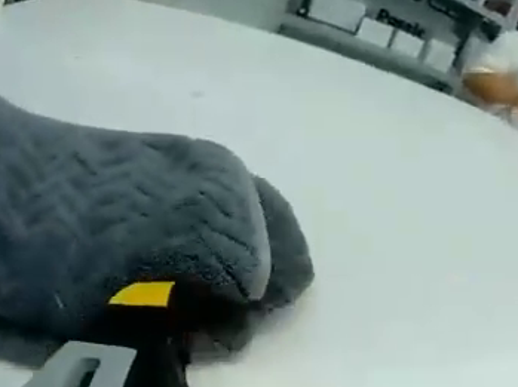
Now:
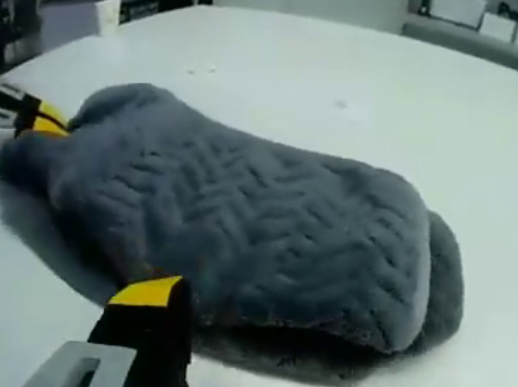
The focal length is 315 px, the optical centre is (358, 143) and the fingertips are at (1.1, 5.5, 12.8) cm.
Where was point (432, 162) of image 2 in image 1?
[282, 152]
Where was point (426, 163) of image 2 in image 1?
[275, 153]
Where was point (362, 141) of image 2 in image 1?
[210, 130]
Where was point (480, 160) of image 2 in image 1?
[334, 152]
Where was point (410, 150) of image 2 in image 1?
[259, 140]
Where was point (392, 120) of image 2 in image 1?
[244, 110]
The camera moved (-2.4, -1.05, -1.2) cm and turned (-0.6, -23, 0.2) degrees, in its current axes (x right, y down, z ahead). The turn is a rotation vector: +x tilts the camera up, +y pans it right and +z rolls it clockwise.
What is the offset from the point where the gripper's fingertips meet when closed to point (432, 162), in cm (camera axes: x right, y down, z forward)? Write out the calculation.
In image 1: (282, 152)
Lens distortion: too large to triangulate
Depth by eye: about 31.4 cm
Right of the camera = (x - centre x) * depth / focal length = (432 - 358) * 31.4 / 315 = 7.4 cm
Down from the camera = (y - centre y) * depth / focal length = (162 - 143) * 31.4 / 315 = 1.9 cm
Offset = (right, down, depth) - fingertips = (7.4, 1.9, 31.4) - (1.1, 5.5, 12.8) = (6.3, -3.6, 18.6) cm
Between the fingers? no
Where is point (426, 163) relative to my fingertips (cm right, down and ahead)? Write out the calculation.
In image 1: (275, 153)
Lens distortion: too large to triangulate
Depth by eye: about 30.9 cm
Right of the camera = (x - centre x) * depth / focal length = (426 - 358) * 30.9 / 315 = 6.7 cm
Down from the camera = (y - centre y) * depth / focal length = (163 - 143) * 30.9 / 315 = 2.0 cm
Offset = (right, down, depth) - fingertips = (6.7, 2.0, 30.9) - (1.1, 5.5, 12.8) = (5.6, -3.5, 18.1) cm
Between the fingers? no
